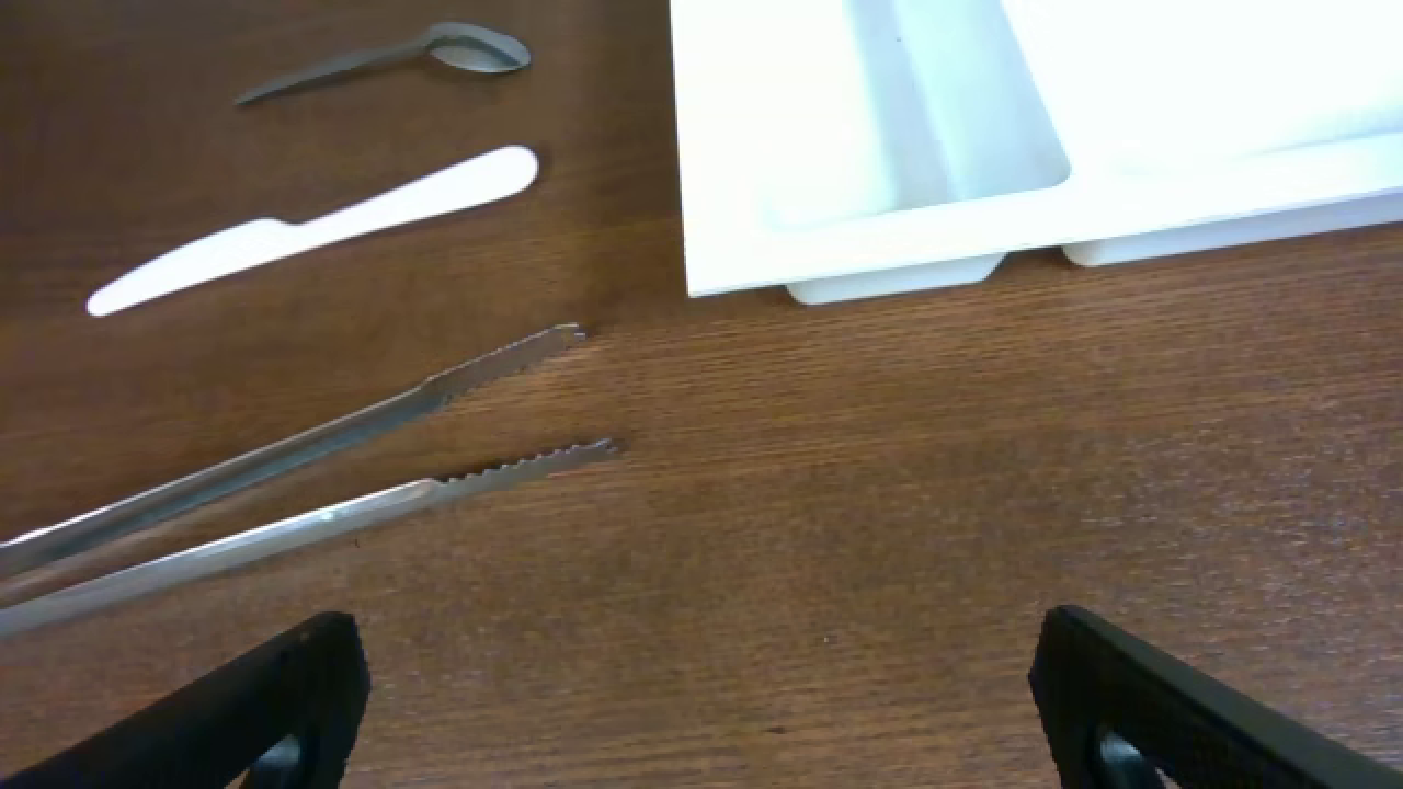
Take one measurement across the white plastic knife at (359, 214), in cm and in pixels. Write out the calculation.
Real size ≈ 17.4 cm
Edges: (97, 292), (539, 162)
Apparent size = sqrt((539 - 97)^2 + (292 - 162)^2) = 461 px
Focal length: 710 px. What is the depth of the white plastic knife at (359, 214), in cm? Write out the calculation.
Depth = focal length * real size / apparent size = 710 * 17.4 / 461 = 26.8 cm
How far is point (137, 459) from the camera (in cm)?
22.8
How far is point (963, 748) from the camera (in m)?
0.154
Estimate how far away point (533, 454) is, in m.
0.204
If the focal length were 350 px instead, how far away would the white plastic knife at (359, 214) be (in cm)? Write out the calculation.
Depth = focal length * real size / apparent size = 350 * 17.4 / 461 = 13.2 cm
